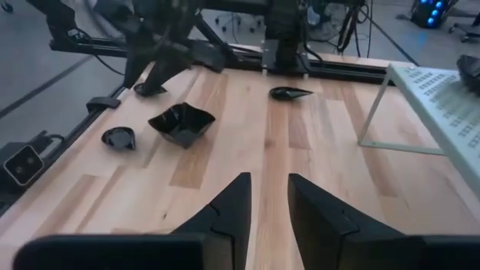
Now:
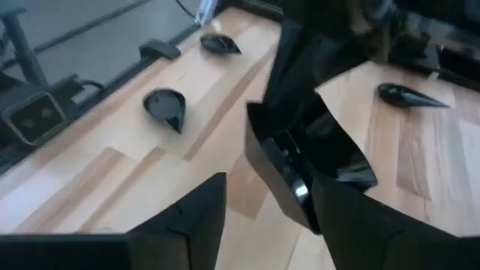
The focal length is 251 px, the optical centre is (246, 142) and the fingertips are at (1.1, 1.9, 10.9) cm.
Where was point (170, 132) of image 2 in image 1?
[127, 154]
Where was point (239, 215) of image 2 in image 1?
[188, 189]
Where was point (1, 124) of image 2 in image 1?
[2, 172]
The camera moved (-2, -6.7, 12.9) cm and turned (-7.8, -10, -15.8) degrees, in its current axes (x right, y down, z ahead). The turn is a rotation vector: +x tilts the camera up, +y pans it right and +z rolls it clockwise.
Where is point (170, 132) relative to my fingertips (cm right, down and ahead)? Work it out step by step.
Same point in image 1: (127, 154)
Lens distortion: small
Corrected for the turn = (127, 154) rotated by (7.8, 10, 15.8) degrees = (181, 95)
Parallax in y = 95 - 132 = -37 px
Pixels from centre = 95 - 142 = -47 px
Depth = (focal length * move down - pixels from centre * move ahead) / parallax = (251 * (-6.7) - (-47) * 12.9) / (-37) = (-1681.7 - (-606.3)) / (-37) = -1075.4 / (-37) = 29.1 cm
Right of the camera = (x - centre x) * depth / focal length = (170 - 246) * 29.1 / 251 = -8.8 cm
Down from the camera = (y - centre y) * depth / focal length = (132 - 142) * 29.1 / 251 = -1.2 cm
Offset = (right, down, depth) - fingertips = (-8.8, -1.2, 29.1) - (1.1, 1.9, 10.9) = (-9.9, -3.1, 18.2) cm
Would the fingertips close on that exact spot? no
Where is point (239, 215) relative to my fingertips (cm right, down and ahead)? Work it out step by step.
Same point in image 1: (188, 189)
Lens distortion: small
Corrected for the turn = (188, 189) rotated by (7.8, 10, 15.8) degrees = (227, 143)
Parallax in y = 143 - 215 = -72 px
Pixels from centre = 143 - 142 = 1 px
Depth = (focal length * move down - pixels from centre * move ahead) / parallax = (251 * (-6.7) - 1 * 12.9) / (-72) = (-1681.7 - 12.9) / (-72) = -1694.6 / (-72) = 23.5 cm
Right of the camera = (x - centre x) * depth / focal length = (239 - 246) * 23.5 / 251 = -0.7 cm
Down from the camera = (y - centre y) * depth / focal length = (215 - 142) * 23.5 / 251 = 6.8 cm
Offset = (right, down, depth) - fingertips = (-0.7, 6.8, 23.5) - (1.1, 1.9, 10.9) = (-1.8, 4.9, 12.6) cm
Would the fingertips close on that exact spot? no
